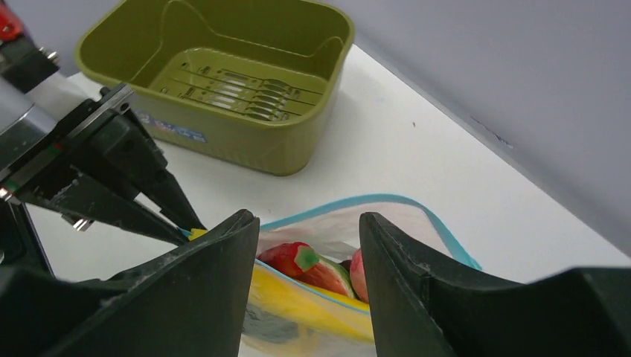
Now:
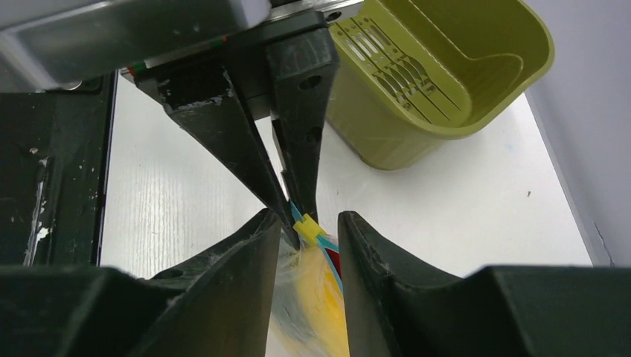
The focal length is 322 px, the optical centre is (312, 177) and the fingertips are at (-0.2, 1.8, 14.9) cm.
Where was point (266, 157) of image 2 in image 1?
[138, 206]
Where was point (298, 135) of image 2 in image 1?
[150, 181]
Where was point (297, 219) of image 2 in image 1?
[188, 235]
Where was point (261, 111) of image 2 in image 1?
[122, 179]
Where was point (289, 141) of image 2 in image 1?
[146, 188]
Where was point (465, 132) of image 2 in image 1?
[323, 105]
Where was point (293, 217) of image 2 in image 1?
[186, 236]
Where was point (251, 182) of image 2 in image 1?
[140, 228]
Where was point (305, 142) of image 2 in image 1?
[158, 184]
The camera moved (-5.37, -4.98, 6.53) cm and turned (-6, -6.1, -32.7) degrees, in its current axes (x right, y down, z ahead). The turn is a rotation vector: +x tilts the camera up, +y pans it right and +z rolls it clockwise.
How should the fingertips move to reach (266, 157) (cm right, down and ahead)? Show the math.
In image 1: (138, 206)
Lens distortion: small
With the camera's turn undone = (138, 206) rotated by (6, 6.1, 32.7) degrees = (197, 88)
Shift in x = 197 - 266 = -69 px
Pixels from centre = 197 - 312 = -115 px
Depth = (focal length * move right - pixels from centre * move ahead) / shift = (322 * (-5.37) - (-115) * 6.53) / (-69) = (-1729.14 - (-750.95)) / (-69) = -978.19 / (-69) = 14.2 cm
Right of the camera = (x - centre x) * depth / focal length = (266 - 312) * 14.2 / 322 = -2.0 cm
Down from the camera = (y - centre y) * depth / focal length = (157 - 177) * 14.2 / 322 = -0.9 cm
Offset = (right, down, depth) - fingertips = (-2.0, -0.9, 14.2) - (-0.2, 1.8, 14.9) = (-1.8, -2.7, -0.7) cm
Between the fingers? no
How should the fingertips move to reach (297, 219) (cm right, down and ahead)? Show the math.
In image 1: (188, 235)
Lens distortion: small
With the camera's turn undone = (188, 235) rotated by (6, 6.1, 32.7) degrees = (223, 137)
Shift in y = 137 - 219 = -82 px
Pixels from centre = 137 - 177 = -40 px
Depth = (focal length * move down - pixels from centre * move ahead) / shift = (322 * (-4.98) - (-40) * 6.53) / (-82) = (-1603.56 - (-261.2)) / (-82) = -1342.36 / (-82) = 16.4 cm
Right of the camera = (x - centre x) * depth / focal length = (297 - 312) * 16.4 / 322 = -0.8 cm
Down from the camera = (y - centre y) * depth / focal length = (219 - 177) * 16.4 / 322 = 2.1 cm
Offset = (right, down, depth) - fingertips = (-0.8, 2.1, 16.4) - (-0.2, 1.8, 14.9) = (-0.6, 0.3, 1.5) cm
Between the fingers? maybe
